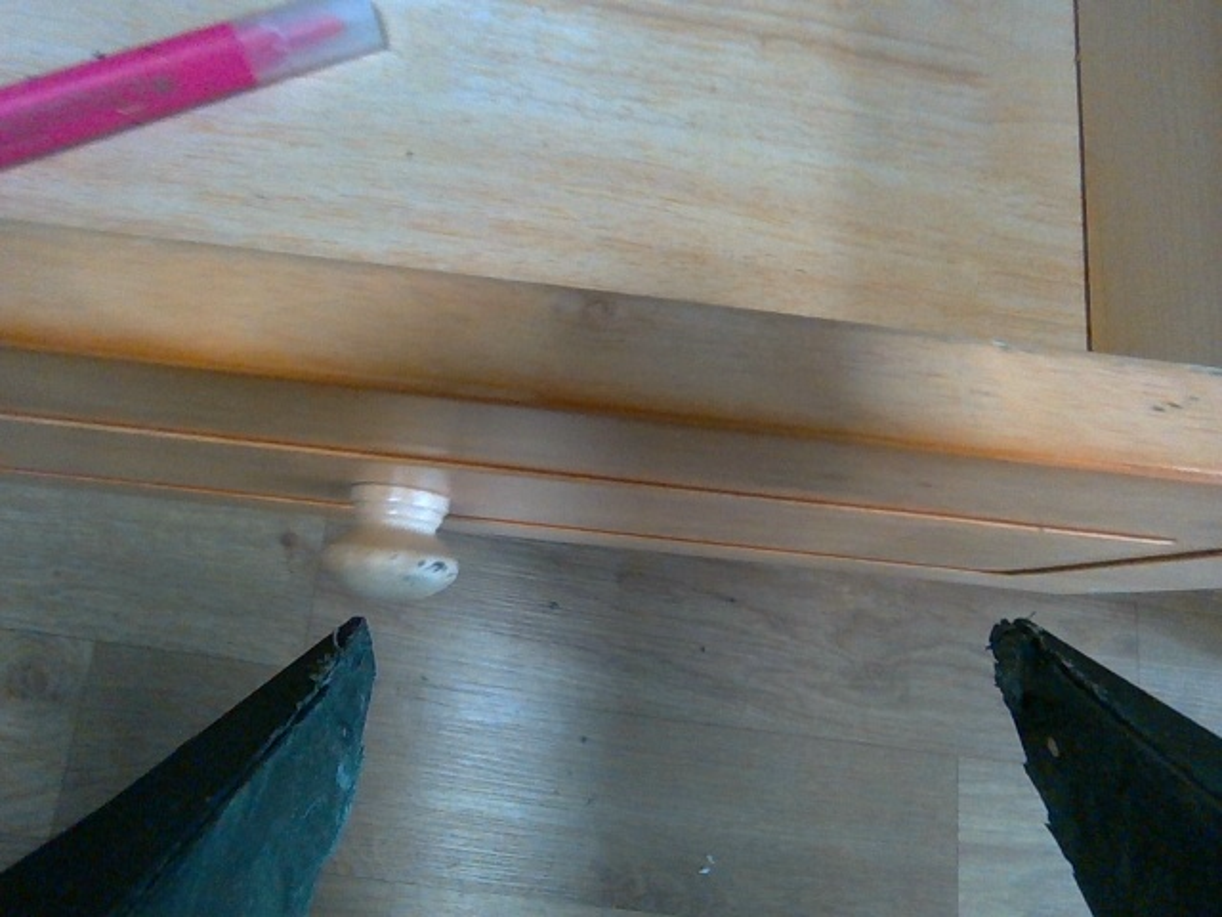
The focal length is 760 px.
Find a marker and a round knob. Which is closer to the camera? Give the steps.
Marker: at (90, 100), depth ≈ 18.0 cm
Round knob: at (392, 558), depth ≈ 13.4 cm
Depths: 13.4 < 18.0
Closer to the camera: round knob
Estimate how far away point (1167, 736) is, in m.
0.075
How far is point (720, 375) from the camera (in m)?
0.078
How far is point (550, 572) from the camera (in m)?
0.474
